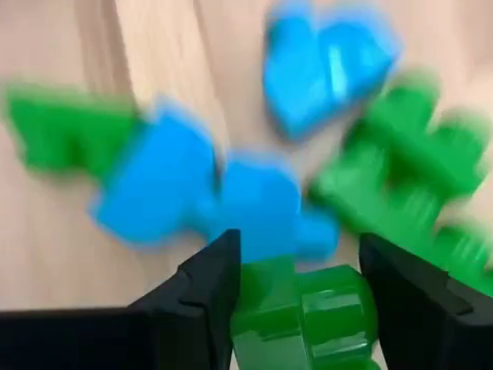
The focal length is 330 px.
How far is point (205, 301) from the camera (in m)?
0.061
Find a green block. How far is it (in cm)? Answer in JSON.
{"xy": [75, 127], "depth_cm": 16.2}
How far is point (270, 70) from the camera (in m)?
0.165
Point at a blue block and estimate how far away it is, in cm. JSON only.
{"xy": [329, 63], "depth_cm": 16.3}
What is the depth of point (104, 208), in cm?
15.3
